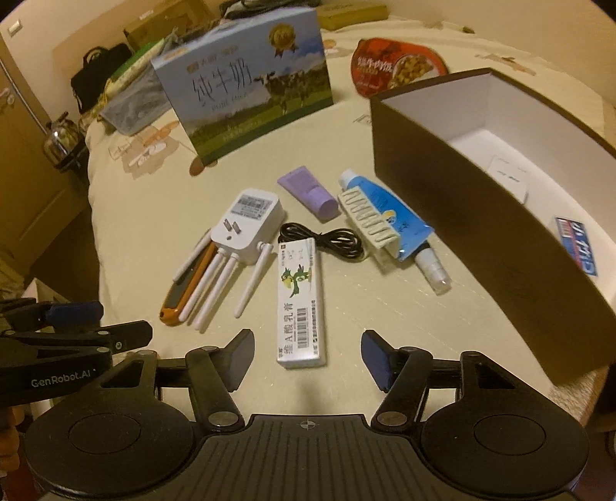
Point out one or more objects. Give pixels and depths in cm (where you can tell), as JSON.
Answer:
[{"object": "brown open box", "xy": [481, 200], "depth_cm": 20.0}, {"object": "red food tray", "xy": [397, 68], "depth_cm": 39.7}, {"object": "comb-like clip", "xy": [369, 219], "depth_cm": 27.4}, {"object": "blue packet", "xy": [578, 247]}, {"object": "blue milk carton box", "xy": [250, 100], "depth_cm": 40.8}, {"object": "coiled black cable", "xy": [327, 239]}]

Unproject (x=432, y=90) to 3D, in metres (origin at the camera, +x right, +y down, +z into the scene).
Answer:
(0.160, -0.223, 0.290)

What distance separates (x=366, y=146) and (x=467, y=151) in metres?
0.157

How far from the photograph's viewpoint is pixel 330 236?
0.301 meters

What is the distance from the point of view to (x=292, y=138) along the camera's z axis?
44.5 cm

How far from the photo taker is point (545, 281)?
0.537 ft

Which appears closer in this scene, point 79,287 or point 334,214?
point 334,214

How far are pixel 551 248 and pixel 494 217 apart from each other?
0.059m

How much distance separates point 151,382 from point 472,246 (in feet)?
0.898

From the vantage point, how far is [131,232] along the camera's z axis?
413mm

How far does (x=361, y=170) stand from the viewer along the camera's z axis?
0.374m

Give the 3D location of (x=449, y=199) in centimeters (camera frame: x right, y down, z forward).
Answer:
(13.5, -6.4, 24.3)

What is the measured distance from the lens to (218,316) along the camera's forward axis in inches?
11.82

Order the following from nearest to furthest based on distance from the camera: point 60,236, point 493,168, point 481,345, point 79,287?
point 481,345, point 493,168, point 79,287, point 60,236

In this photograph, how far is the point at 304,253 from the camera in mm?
286

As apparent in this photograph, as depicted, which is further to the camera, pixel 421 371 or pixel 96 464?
pixel 421 371

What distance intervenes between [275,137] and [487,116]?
0.364 metres

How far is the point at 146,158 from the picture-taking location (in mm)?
544
